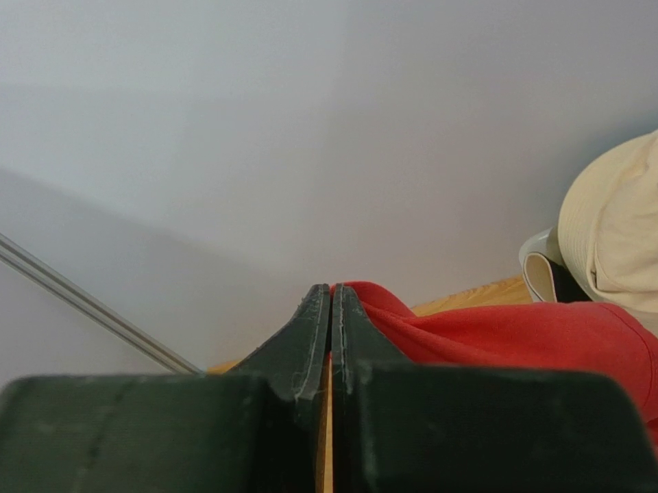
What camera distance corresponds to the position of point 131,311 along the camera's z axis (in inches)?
38.76

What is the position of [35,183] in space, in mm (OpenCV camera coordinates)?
(-494, -107, 739)

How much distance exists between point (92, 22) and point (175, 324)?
646 mm

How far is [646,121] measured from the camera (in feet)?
1.788

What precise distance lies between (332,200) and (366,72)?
0.693 ft

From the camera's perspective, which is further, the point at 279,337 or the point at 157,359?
the point at 157,359

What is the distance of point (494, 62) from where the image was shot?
0.519m

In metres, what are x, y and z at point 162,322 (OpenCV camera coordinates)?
(-0.377, 0.173, 0.998)

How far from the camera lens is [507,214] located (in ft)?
2.211

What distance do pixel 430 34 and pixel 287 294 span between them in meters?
0.540

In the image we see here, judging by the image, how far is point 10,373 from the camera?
814 millimetres

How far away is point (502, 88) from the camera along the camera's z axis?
53.9 cm

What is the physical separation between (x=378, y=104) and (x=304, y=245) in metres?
0.290

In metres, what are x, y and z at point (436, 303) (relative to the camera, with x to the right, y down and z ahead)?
(0.201, 0.107, 0.826)

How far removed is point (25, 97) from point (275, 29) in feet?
1.260

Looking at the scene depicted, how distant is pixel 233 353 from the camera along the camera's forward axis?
1.061 metres

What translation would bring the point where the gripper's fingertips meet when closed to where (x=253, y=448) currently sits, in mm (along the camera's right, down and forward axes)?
(-6, -1, -116)

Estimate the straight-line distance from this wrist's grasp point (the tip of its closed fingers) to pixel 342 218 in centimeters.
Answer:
57.1

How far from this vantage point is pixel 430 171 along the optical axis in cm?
63.5

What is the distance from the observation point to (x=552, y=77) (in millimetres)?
522

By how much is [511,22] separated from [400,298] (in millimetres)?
504

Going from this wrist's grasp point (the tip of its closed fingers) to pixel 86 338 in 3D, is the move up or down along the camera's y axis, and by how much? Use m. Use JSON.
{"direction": "down", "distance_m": 0.183}

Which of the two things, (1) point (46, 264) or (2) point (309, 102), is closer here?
(2) point (309, 102)

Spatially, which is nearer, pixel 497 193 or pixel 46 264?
pixel 497 193

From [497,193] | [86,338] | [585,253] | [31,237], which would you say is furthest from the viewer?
[86,338]

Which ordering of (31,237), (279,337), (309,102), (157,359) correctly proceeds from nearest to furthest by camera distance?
(279,337), (309,102), (31,237), (157,359)

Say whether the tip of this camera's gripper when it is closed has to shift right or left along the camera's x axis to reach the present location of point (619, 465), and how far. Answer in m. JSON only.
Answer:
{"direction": "right", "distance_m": 0.020}
